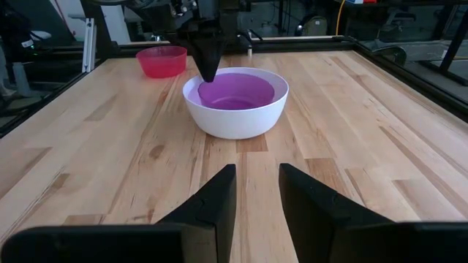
[request] Check this for me: is the red bowl near [161, 59] wider than 0.2 meters?
[1] No [2] Yes
[reply] 1
[request] Getting the red bowl near [161, 59] to the purple bowl near [238, 91] means moving it which way on screen, right or left?
[1] left [2] right
[reply] 2
[request] What should the robot do to move the red bowl near [161, 59] to where the white bowl near [229, 124] is? Give the distances along the camera's left/right, up/down and forward/back.
[1] left 0.163 meters, down 0.156 meters, back 0.215 meters [2] left 0.163 meters, up 0.156 meters, back 0.215 meters [3] right 0.163 meters, down 0.156 meters, back 0.215 meters [4] right 0.163 meters, up 0.156 meters, back 0.215 meters
[reply] 3
